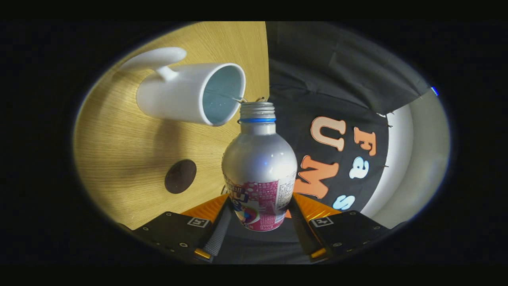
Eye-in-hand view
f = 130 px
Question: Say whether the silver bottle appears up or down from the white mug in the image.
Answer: down

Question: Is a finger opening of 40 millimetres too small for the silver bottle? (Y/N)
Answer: Y

